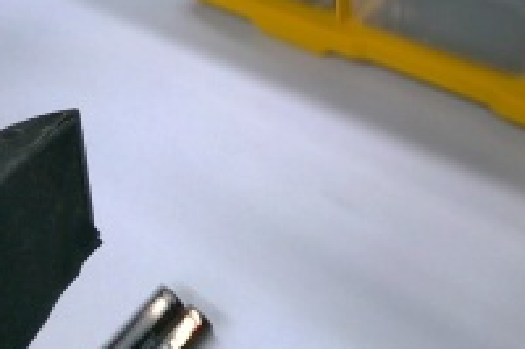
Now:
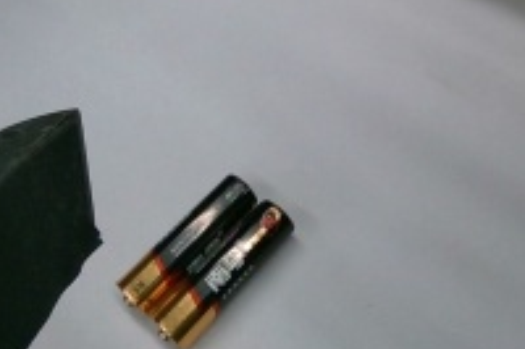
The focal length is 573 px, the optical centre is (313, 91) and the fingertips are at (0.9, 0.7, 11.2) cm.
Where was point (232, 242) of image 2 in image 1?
[162, 342]
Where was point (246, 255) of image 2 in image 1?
out of view
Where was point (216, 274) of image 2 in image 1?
out of view
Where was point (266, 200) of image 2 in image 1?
[190, 305]
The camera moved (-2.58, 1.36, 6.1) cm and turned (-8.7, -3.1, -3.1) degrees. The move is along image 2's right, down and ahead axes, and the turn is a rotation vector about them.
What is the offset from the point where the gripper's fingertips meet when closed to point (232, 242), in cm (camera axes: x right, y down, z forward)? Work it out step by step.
Same point in image 1: (162, 342)
Lens distortion: small
Corrected for the turn = (162, 342) rotated by (8.7, 3.1, 3.1) degrees = (191, 235)
Parallax in x = 191 − 232 = -41 px
Pixels from centre = 191 − 313 = -122 px
Depth = (focal length × move right − pixels from centre × move ahead) / parallax = (573 × (-2.58) − (-122) × 6.1) / (-41) = (-1478.34 − (-744.2)) / (-41) = -734.14 / (-41) = 17.9 cm
Right of the camera = (x − centre x) × depth / focal length = (232 − 313) × 17.9 / 573 = -2.5 cm
Down from the camera = (y − centre y) × depth / focal length = (242 − 91) × 17.9 / 573 = 4.7 cm
Offset = (right, down, depth) − fingertips = (-2.5, 4.7, 17.9) − (0.9, 0.7, 11.2) = (-3.4, 4.0, 6.7) cm
Would the fingertips close on that exact spot? no
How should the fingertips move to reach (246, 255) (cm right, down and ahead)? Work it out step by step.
Same point in image 1: out of view, so can't triangulate
Estimated depth ≈ 17.2 cm
Right of the camera = (x − centre x) × depth / focal length = (246 − 313) × 17.2 / 573 = -2.0 cm
Down from the camera = (y − centre y) × depth / focal length = (255 − 91) × 17.2 / 573 = 4.9 cm
Offset = (right, down, depth) − fingertips = (-2.0, 4.9, 17.2) − (0.9, 0.7, 11.2) = (-2.9, 4.2, 6.0) cm
Would the fingertips close on that exact spot? no
